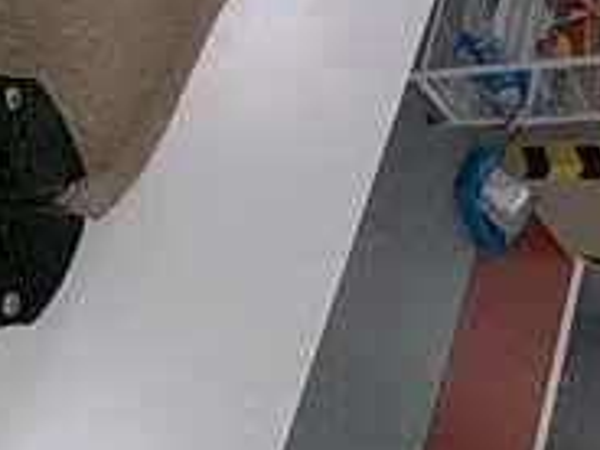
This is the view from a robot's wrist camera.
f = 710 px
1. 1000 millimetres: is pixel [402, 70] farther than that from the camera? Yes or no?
No
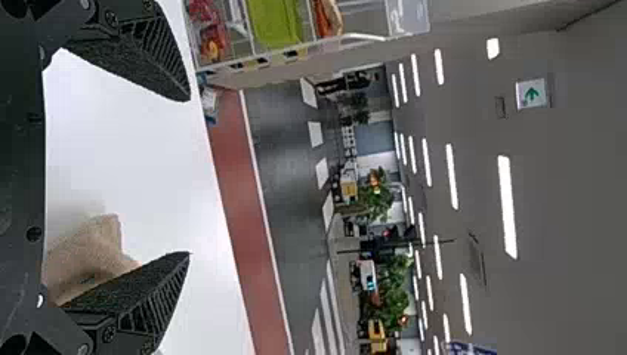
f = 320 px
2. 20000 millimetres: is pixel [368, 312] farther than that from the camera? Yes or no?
No
